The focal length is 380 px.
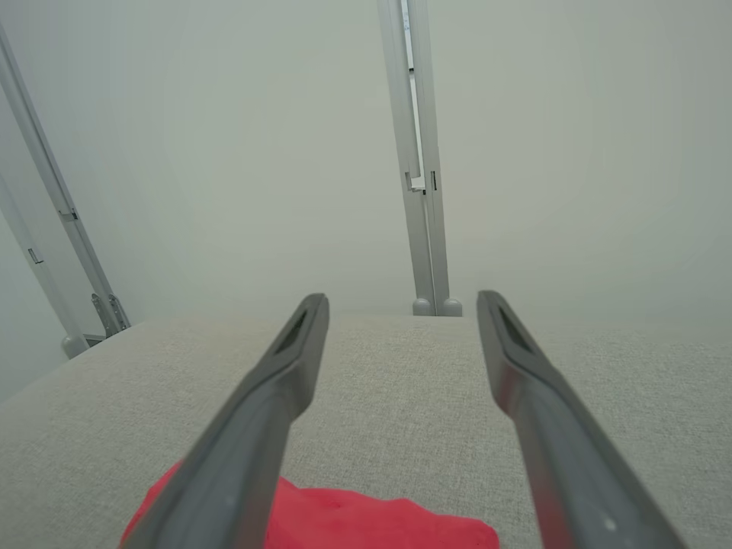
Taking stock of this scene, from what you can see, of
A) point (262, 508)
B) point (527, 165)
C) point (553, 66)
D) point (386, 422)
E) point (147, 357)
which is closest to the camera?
point (262, 508)

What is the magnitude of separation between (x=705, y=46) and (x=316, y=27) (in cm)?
59.5

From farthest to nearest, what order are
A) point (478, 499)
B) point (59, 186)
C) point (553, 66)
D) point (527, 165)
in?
point (59, 186)
point (527, 165)
point (553, 66)
point (478, 499)

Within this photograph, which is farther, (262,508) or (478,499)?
(478,499)

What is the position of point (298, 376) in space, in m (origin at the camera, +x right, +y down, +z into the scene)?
(-0.015, 0.023, 0.085)

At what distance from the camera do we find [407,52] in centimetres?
61.9

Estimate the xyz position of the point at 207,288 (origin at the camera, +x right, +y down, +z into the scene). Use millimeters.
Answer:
(-422, 39, 1038)

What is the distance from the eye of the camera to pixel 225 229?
36.60 inches

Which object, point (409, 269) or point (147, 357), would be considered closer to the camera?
point (147, 357)

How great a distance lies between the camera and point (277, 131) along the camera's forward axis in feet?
2.520

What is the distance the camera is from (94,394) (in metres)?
0.438

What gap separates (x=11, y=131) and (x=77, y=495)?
3.869 feet

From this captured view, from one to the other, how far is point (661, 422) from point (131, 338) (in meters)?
0.645

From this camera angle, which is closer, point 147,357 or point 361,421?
point 361,421

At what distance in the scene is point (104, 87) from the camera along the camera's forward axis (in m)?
0.893

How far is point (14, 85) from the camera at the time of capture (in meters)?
0.991

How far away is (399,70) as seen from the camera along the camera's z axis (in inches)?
24.93

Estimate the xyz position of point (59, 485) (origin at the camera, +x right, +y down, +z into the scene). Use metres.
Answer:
(-0.252, 0.174, 0.315)

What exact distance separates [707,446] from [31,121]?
4.826ft

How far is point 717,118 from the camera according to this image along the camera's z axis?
49.4 centimetres

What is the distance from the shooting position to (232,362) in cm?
43.7

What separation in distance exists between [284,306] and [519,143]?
64.5 cm

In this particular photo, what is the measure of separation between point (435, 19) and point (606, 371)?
0.567 m
